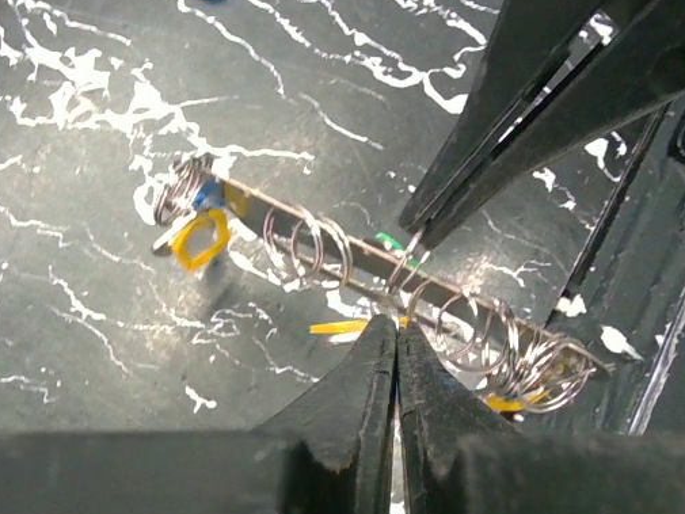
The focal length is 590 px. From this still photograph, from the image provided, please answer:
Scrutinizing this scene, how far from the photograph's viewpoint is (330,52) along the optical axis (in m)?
0.333

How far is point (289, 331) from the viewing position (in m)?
0.295

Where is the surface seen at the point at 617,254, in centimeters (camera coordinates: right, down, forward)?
(16.6, -0.2, 33.7)

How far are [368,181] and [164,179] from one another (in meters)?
0.104

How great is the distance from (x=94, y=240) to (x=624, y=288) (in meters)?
0.289

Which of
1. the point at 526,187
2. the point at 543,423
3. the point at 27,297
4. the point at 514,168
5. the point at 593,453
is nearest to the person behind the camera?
the point at 593,453

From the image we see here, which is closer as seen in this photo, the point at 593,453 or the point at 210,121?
the point at 593,453

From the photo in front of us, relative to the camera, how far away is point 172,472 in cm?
3.3

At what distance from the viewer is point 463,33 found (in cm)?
35.1

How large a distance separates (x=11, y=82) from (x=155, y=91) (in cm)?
6.6

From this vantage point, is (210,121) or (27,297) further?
(210,121)

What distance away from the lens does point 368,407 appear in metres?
0.087

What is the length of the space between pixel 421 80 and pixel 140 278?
0.187 m

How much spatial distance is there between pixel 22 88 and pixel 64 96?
1.9cm

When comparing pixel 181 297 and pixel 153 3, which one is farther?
pixel 153 3

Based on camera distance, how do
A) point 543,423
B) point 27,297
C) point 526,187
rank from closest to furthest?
point 27,297
point 543,423
point 526,187

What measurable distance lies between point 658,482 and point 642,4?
89mm

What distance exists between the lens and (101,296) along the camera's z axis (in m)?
0.285

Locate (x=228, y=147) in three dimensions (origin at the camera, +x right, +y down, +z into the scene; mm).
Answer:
(-58, -57, 311)

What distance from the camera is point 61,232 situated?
289 millimetres

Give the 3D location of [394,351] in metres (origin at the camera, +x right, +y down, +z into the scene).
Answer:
(0.010, 0.019, 0.116)

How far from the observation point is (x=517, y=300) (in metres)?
0.318

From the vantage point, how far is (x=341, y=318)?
11.87 inches
